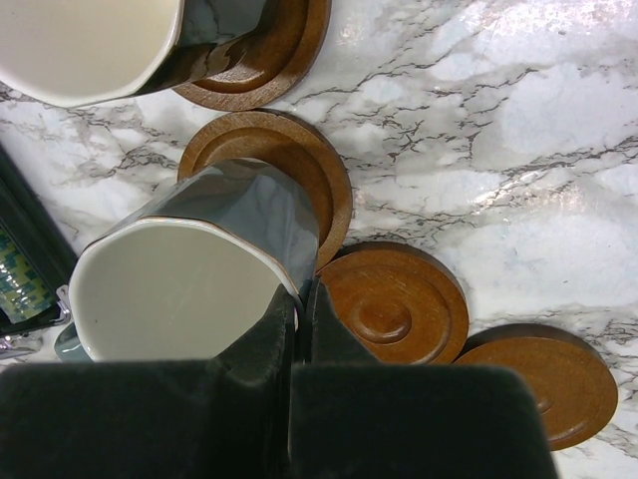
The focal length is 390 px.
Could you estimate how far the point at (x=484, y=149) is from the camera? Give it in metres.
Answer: 0.208 m
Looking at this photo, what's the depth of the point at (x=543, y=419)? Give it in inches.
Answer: 10.5 in
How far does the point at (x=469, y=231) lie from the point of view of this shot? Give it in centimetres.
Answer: 23.0 cm
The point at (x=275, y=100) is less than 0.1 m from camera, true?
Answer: No
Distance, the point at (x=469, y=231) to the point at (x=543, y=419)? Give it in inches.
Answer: 5.9 in
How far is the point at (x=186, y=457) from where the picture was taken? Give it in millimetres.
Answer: 31 mm
